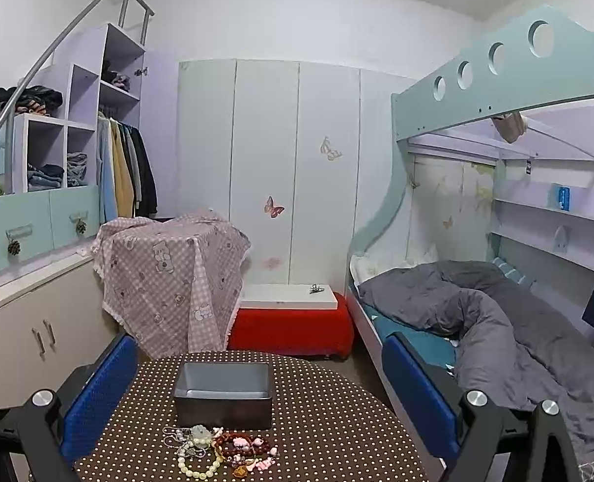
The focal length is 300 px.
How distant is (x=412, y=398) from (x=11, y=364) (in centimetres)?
101.3

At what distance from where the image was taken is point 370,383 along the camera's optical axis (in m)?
1.526

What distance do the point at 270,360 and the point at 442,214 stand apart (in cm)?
177.7

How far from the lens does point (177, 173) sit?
1.720m

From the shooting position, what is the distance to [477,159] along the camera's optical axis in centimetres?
185.8

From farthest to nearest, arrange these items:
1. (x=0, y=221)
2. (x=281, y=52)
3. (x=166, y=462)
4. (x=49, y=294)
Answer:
(x=281, y=52) > (x=49, y=294) > (x=0, y=221) > (x=166, y=462)

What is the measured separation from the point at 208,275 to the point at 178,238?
0.194m

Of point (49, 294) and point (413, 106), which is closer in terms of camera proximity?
point (49, 294)

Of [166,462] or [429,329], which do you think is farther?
[429,329]

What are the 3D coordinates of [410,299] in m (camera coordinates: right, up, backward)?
(0.574, -0.285, -1.436)

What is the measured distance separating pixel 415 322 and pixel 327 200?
93.1 centimetres

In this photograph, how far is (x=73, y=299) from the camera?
90.2 cm

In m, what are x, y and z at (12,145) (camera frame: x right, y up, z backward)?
(-0.951, 0.347, -0.648)

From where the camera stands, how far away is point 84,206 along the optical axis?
3.607 feet

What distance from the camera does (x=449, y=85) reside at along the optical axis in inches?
42.67

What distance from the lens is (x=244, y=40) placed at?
164.7cm

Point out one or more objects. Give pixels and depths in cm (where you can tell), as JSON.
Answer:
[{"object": "silver chain", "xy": [177, 436]}, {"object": "pale bead bracelet", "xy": [199, 468]}, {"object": "red bench", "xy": [290, 323], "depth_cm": 165.0}, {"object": "dark red bead bracelet", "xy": [243, 448]}, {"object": "cloth-covered stand", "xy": [172, 283], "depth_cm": 115.6}, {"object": "open dark box", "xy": [222, 394]}]

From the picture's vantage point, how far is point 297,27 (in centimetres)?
165.2
